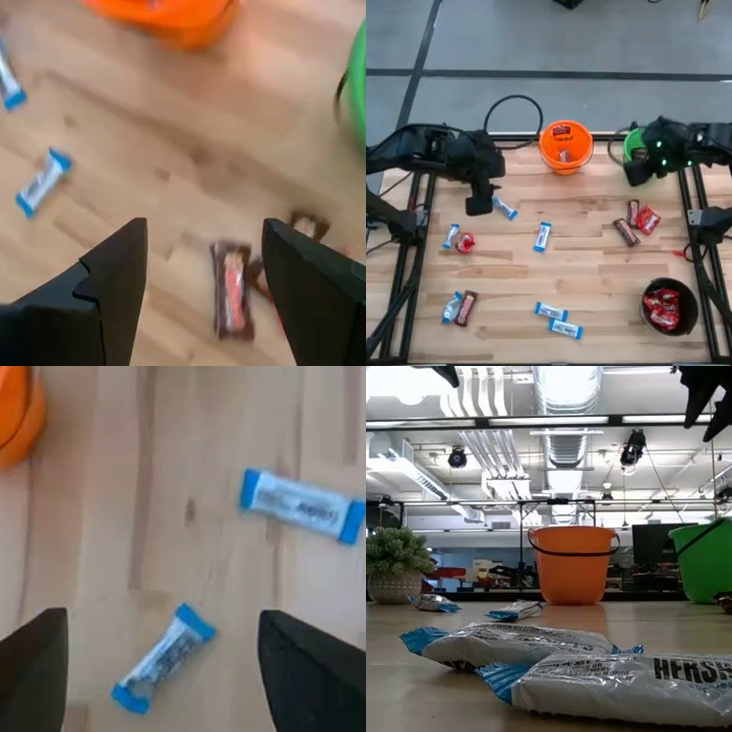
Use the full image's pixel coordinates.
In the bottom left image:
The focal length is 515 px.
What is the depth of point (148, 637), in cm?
41.7
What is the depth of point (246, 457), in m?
0.420
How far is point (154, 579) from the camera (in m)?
0.422
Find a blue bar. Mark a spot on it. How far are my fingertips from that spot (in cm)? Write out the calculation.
Where the fingertips would meet: pixel (166, 631), depth ≈ 11.0 cm
Blue bar: pixel (162, 658), depth ≈ 39.4 cm
Ahead = object depth − fingertip depth = 39.4 − 11.0 = 28.4 cm
Right of the fingertips ≈ 2.3 cm
Down from the fingertips ≈ 7.0 cm
Total distance = √(ahead² + right² + down²) = √(28.4² + 2.3² + 7.0²) = 29.3 cm
